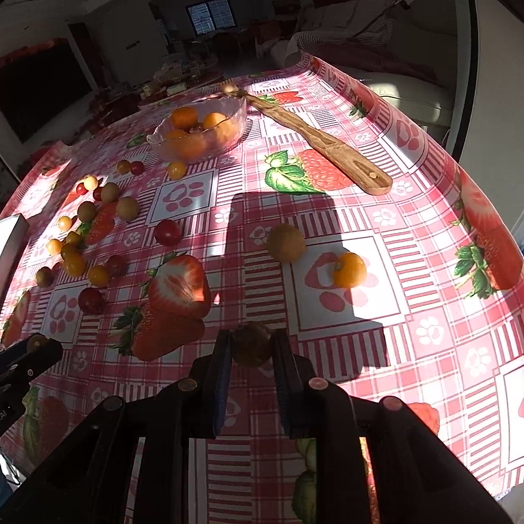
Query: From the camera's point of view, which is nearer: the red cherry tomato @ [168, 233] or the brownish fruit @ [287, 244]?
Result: The brownish fruit is the nearer one.
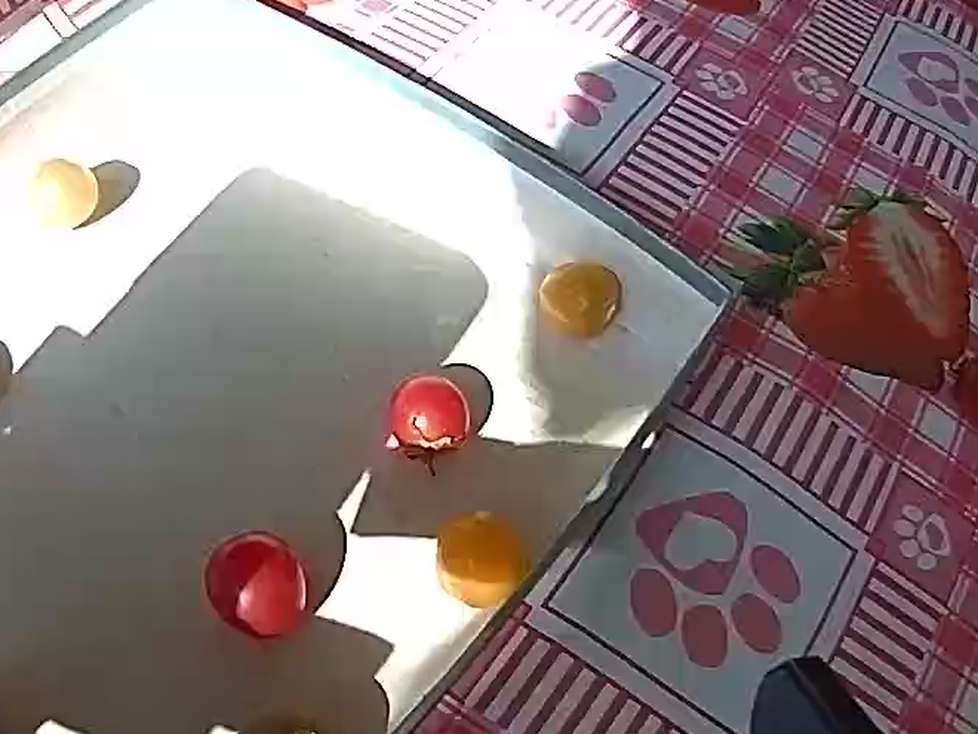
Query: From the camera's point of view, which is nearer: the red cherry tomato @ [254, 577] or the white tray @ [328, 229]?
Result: The red cherry tomato is the nearer one.
